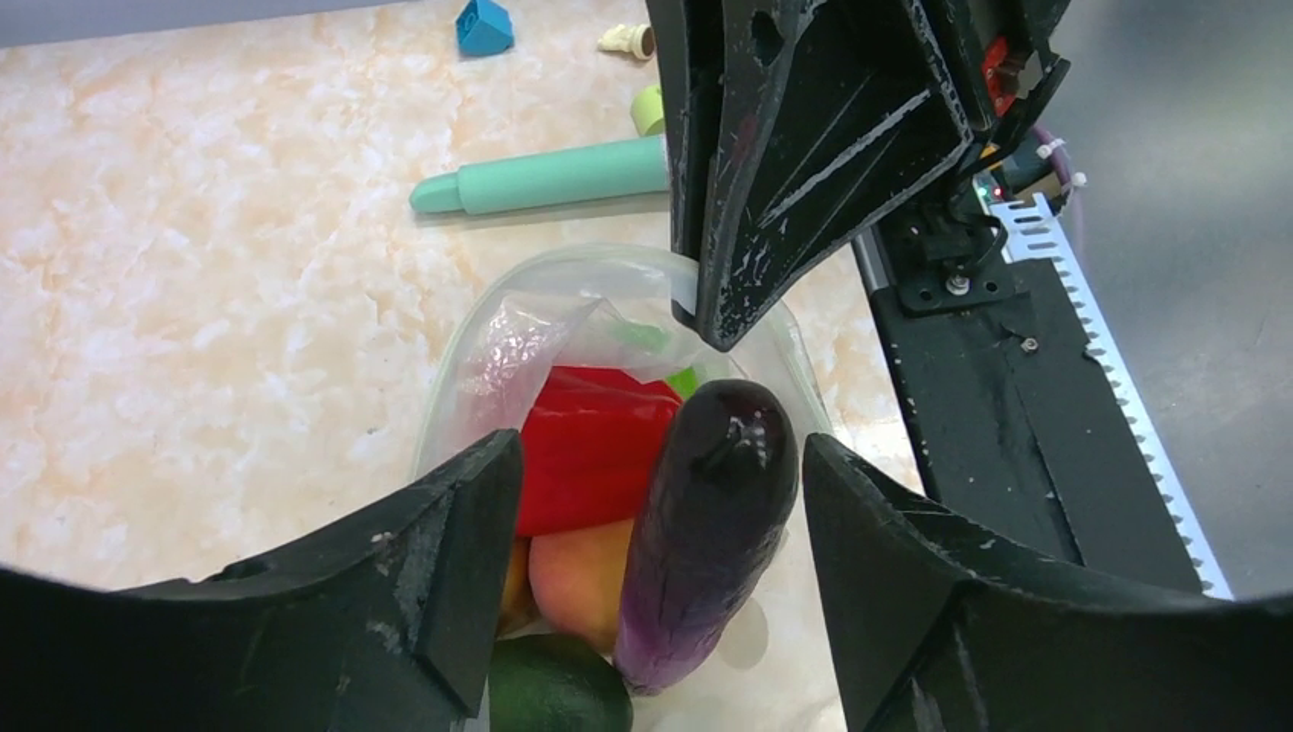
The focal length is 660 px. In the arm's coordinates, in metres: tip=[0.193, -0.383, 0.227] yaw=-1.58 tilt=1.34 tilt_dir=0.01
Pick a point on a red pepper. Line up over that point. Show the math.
Red pepper: pixel (599, 418)
Where the gripper would land: (663, 476)
Error right in the picture ≈ -0.027 m
Error up in the picture ≈ 0.043 m
Picture right, in the arm's axes = (cos(yaw), sin(yaw)) = (cos(-1.58), sin(-1.58)) = (-0.009, -1.000)
Picture up, in the arm's axes = (-sin(yaw), cos(yaw)) = (1.000, -0.009)
Move = error right · picture right + error up · picture up = -0.027 · (-0.009, -1.000) + 0.043 · (1.000, -0.009) = (0.043, 0.027) m
Target = tip + move = (0.193, -0.383) + (0.043, 0.027) = (0.236, -0.356) m
Distance to move = √(0.043² + 0.027²) = 0.051 m
Lined up already (within 0.02 m)? 0.051 ≥ 0.02, so no
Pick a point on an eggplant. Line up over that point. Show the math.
Eggplant: pixel (720, 499)
Where the gripper would land: (663, 476)
Error right in the picture ≈ 0.014 m
Error up in the picture ≈ -0.008 m
Picture right, in the arm's axes = (cos(yaw), sin(yaw)) = (cos(-1.58), sin(-1.58)) = (-0.009, -1.000)
Picture up, in the arm's axes = (-sin(yaw), cos(yaw)) = (1.000, -0.009)
Move = error right · picture right + error up · picture up = 0.014 · (-0.009, -1.000) + (-0.008) · (1.000, -0.009) = (-0.008, -0.014) m
Target = tip + move = (0.193, -0.383) + (-0.008, -0.014) = (0.185, -0.397) m
Distance to move = √((-0.008)² + (-0.014)²) = 0.016 m
Lined up already (within 0.02 m)? 0.016 < 0.02, so yes
